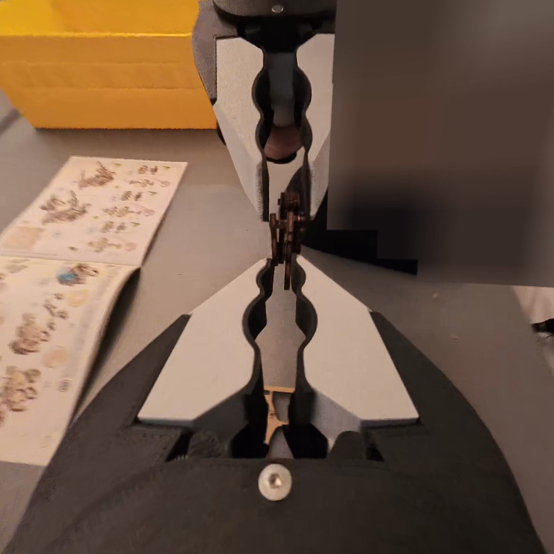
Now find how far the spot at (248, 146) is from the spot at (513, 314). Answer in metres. 0.243
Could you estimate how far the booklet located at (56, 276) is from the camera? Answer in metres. 0.238
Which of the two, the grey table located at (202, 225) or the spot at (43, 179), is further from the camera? spot at (43, 179)
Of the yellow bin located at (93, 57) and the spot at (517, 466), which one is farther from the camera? yellow bin located at (93, 57)
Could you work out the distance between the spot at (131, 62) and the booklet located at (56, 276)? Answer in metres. 0.246
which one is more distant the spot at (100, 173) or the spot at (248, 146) spot at (100, 173)
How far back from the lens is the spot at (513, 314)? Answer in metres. 0.225
